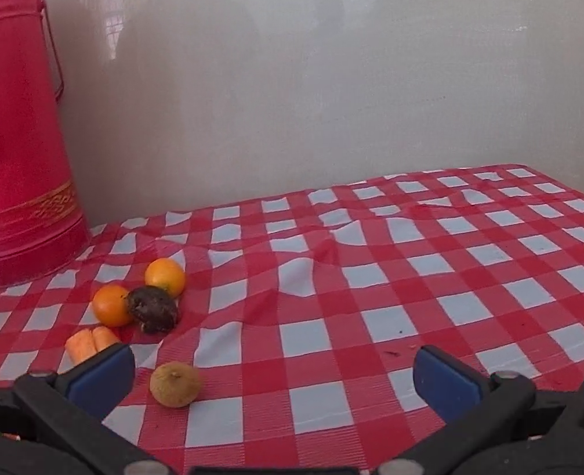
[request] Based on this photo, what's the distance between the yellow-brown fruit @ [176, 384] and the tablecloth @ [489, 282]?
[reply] Looks like 231 millimeters.
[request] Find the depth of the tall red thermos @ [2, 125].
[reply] About 321 millimeters.
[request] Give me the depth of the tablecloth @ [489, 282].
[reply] 300 millimeters.
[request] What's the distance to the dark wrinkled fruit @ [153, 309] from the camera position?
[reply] About 275 millimeters from the camera.
